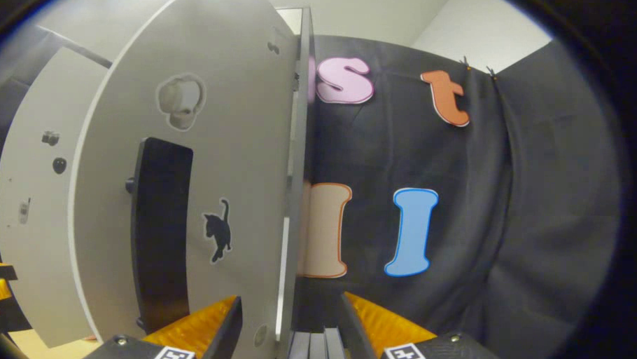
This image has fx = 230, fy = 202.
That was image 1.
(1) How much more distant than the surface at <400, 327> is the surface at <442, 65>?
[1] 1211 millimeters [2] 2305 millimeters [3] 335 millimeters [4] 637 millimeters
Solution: 4
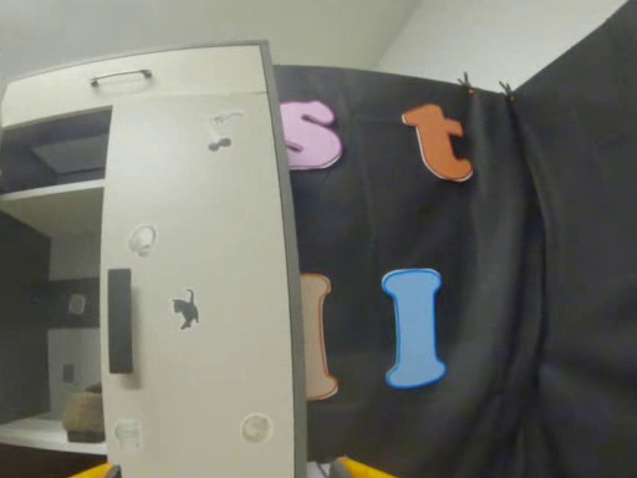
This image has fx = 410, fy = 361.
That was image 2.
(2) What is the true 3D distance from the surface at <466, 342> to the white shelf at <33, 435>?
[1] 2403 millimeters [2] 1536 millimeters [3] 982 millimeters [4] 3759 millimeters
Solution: 3
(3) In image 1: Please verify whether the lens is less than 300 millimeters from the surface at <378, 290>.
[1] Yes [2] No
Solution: 2
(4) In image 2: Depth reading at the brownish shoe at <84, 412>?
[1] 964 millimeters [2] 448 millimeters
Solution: 2
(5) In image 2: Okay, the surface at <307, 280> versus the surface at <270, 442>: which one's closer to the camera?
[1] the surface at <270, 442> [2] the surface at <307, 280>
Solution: 1
